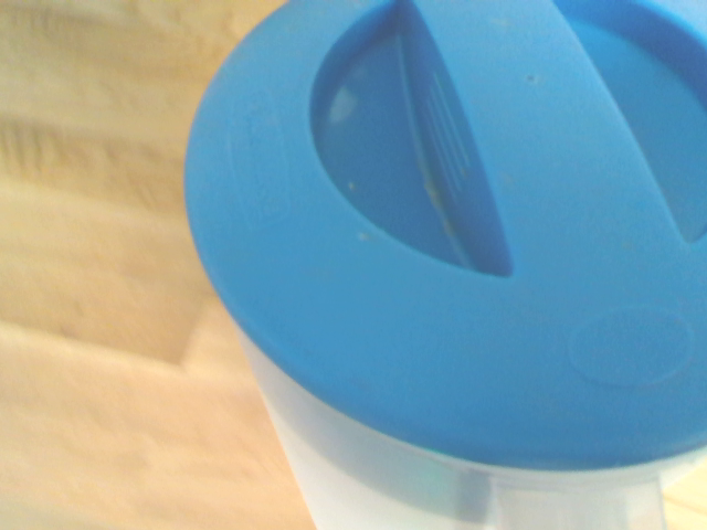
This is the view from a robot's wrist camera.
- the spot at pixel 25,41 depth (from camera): 0.47 m.
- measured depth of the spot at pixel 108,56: 0.47 m.
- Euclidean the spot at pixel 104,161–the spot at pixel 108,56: 0.08 m.
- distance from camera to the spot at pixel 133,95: 0.46 m.
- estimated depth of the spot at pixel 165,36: 0.47 m.
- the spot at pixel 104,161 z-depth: 0.45 m.
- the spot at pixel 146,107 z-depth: 0.46 m.
